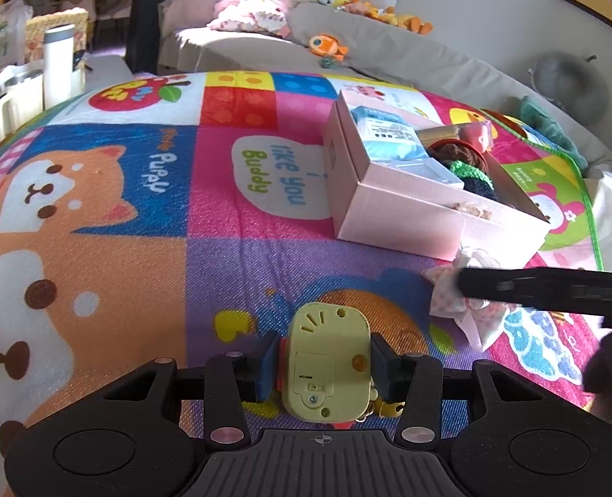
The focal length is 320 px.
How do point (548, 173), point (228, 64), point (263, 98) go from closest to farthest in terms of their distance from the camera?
1. point (263, 98)
2. point (548, 173)
3. point (228, 64)

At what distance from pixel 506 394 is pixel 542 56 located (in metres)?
1.435

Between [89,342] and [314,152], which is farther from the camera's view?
[314,152]

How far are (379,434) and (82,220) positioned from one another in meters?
0.222

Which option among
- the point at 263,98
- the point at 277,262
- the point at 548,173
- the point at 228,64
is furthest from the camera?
the point at 228,64

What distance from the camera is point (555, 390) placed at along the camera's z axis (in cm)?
18.0

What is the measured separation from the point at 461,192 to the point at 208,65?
1325 mm

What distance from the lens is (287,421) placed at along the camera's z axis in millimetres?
133

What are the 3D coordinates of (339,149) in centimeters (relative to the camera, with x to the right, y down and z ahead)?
(2.9, -8.6, 27.1)

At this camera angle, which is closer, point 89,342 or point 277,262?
point 89,342

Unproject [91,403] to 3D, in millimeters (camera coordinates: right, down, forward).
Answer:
(-55, 38, 61)

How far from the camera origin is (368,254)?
239mm

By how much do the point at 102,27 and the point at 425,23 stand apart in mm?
3371

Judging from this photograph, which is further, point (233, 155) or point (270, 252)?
point (233, 155)

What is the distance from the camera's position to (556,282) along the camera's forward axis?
11.7 centimetres

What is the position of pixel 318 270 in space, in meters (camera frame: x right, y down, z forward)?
(0.009, 0.015, 0.214)

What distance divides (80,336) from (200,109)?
30.3 centimetres

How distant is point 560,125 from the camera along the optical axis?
2.525 ft

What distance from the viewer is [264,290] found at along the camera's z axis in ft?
0.624

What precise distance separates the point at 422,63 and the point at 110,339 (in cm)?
136.9

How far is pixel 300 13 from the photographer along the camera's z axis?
58.66 inches

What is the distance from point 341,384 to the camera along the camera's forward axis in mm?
121

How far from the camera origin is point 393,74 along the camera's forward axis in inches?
47.19
